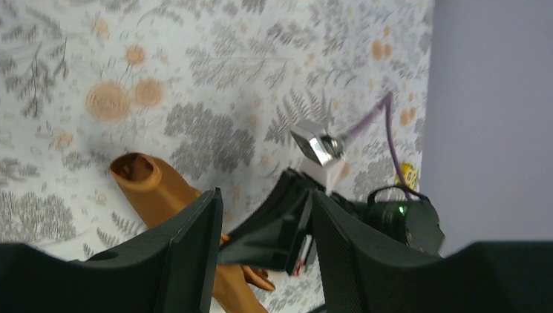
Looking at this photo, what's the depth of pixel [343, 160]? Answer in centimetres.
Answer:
32.9 centimeters
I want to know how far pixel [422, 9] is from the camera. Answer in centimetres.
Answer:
73.0 centimeters
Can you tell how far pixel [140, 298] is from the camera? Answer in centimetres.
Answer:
5.8 centimeters
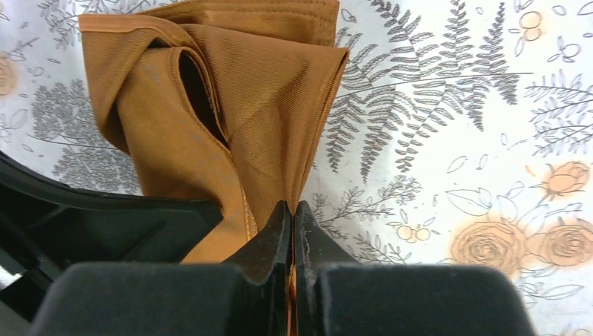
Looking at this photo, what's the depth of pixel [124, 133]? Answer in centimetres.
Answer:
18.2 centimeters
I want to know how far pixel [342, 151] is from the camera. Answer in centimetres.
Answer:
18.6 centimeters
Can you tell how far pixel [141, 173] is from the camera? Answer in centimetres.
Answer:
19.4 centimeters
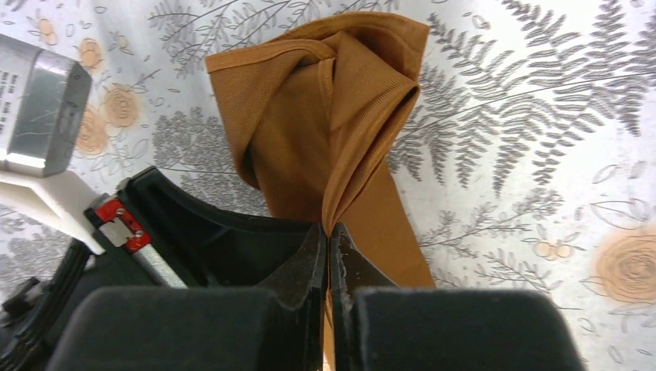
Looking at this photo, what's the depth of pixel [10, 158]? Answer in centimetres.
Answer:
10.9 centimeters
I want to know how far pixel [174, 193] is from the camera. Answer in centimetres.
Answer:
13.5 centimeters
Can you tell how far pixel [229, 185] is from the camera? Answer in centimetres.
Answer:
22.8 centimeters
